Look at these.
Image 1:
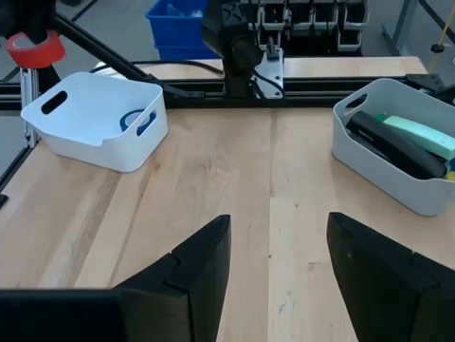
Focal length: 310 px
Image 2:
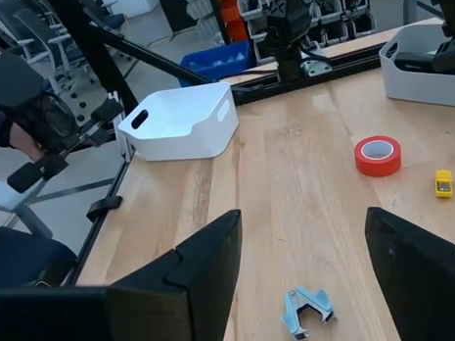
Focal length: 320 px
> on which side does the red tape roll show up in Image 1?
Left.
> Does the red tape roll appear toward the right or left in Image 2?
Right.
